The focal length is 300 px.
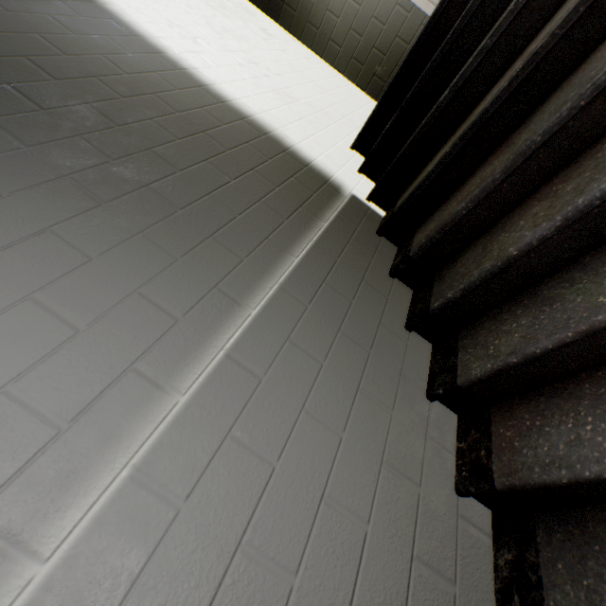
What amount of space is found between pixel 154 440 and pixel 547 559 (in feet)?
3.90

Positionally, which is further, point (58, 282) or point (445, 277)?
point (445, 277)

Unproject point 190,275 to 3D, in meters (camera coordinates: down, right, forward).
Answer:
(-0.10, -0.41, 1.11)

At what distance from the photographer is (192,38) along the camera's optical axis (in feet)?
7.57

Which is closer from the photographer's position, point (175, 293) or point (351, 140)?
point (175, 293)

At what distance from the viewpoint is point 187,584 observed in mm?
659

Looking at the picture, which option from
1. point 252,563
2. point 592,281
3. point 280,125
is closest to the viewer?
point 252,563

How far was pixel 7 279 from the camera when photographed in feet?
2.72

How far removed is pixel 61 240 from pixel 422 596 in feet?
4.97

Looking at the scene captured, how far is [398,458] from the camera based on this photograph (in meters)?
1.08

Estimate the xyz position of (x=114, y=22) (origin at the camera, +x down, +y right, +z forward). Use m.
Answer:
(-1.75, -1.18, 1.89)

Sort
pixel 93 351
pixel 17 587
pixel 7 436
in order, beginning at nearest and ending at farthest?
1. pixel 17 587
2. pixel 7 436
3. pixel 93 351

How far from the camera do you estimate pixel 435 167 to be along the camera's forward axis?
156cm

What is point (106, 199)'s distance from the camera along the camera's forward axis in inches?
44.3

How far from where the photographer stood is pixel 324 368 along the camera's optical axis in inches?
45.2

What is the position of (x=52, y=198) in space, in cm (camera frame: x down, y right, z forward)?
(-35, -85, 103)

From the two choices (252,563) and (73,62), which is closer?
(252,563)

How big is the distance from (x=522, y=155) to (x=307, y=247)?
937mm

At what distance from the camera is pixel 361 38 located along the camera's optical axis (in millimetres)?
3479

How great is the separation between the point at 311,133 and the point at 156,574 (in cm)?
257

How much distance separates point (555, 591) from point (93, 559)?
1.19 metres

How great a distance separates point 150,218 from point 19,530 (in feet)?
3.16

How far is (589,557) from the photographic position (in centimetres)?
83
